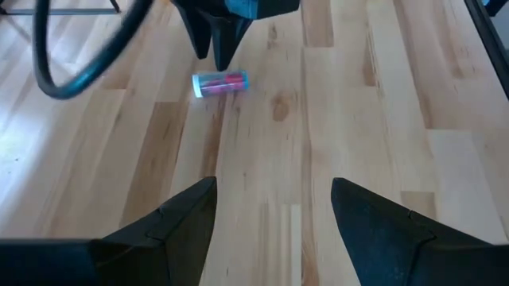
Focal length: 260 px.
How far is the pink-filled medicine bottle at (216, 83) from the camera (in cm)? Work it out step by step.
True size ≈ 6.4 cm
Edge pixels: (193, 86), (248, 81)
Size in pixels = sqrt((248 - 193)^2 + (86 - 81)^2) = 55 px
Distance from the camera = focal length * true size / size in pixels = 260 * 6.4 / 55 = 30.3 cm
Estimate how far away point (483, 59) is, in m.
0.31
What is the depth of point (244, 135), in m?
0.29
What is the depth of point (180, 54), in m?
0.35
